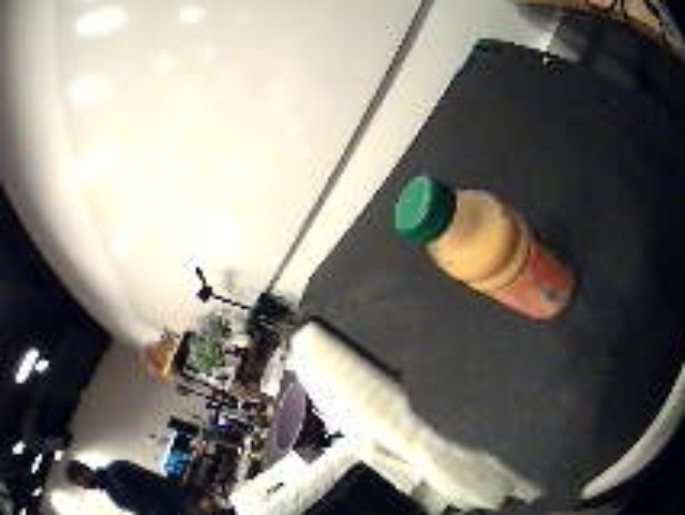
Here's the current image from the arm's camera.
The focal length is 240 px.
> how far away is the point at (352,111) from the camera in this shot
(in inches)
Close to 24.6 inches.
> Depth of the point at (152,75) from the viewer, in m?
Its depth is about 0.510 metres.
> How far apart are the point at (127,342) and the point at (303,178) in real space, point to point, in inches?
About 242.8 inches.
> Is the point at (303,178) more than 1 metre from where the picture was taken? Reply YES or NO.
NO
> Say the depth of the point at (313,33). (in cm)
Somewhere near 46.4 centimetres.
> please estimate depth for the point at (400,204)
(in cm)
About 16.8 centimetres.
